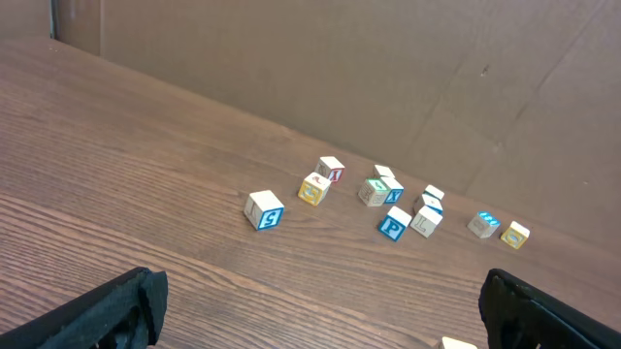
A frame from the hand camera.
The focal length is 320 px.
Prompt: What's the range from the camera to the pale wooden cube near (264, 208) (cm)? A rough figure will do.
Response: roughly 34 cm

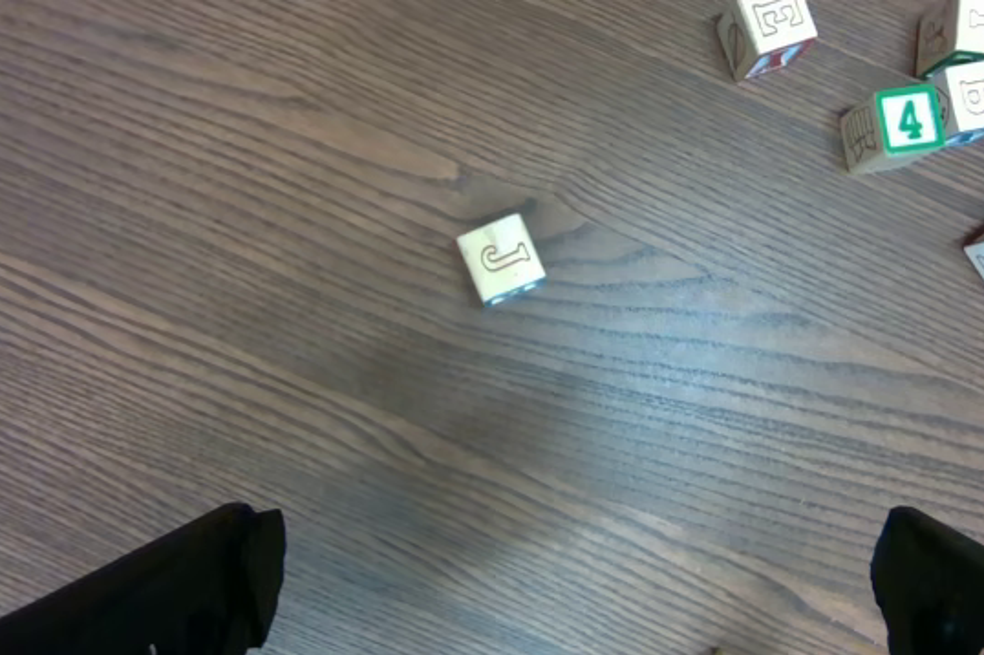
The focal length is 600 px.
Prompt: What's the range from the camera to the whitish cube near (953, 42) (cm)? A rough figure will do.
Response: roughly 27 cm

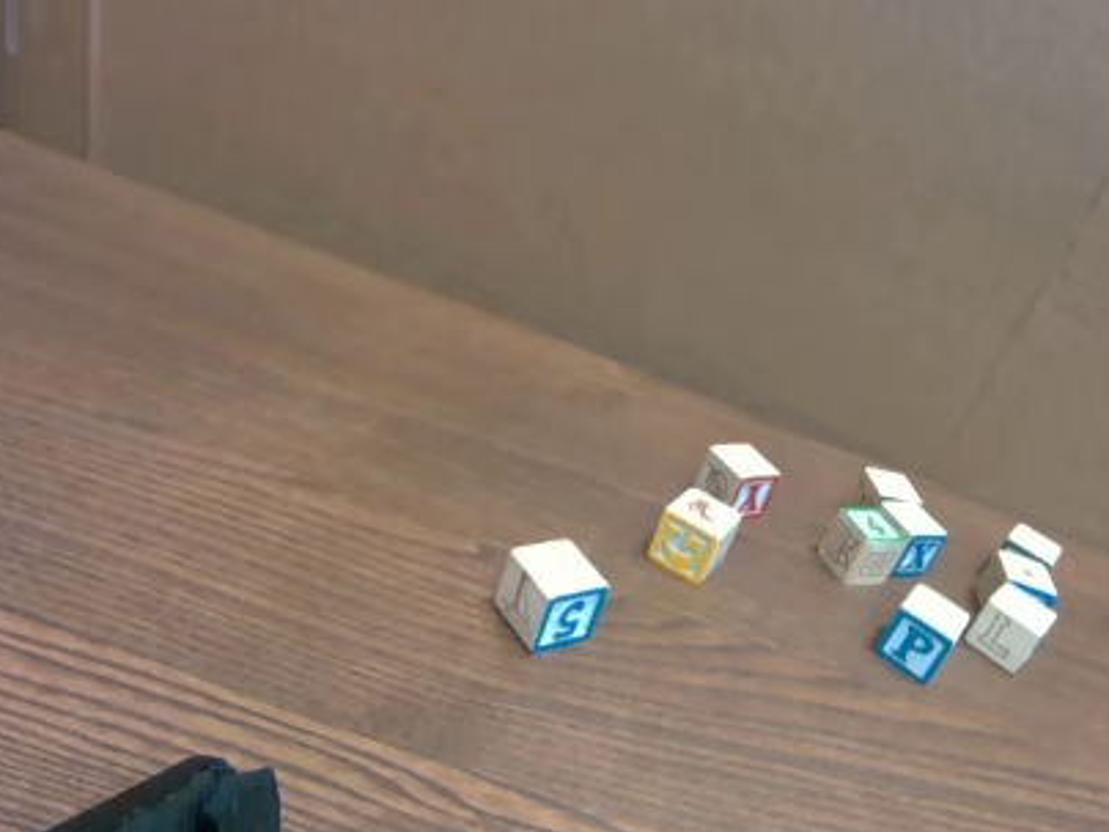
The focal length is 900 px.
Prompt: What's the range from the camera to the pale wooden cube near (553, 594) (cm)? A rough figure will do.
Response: roughly 34 cm

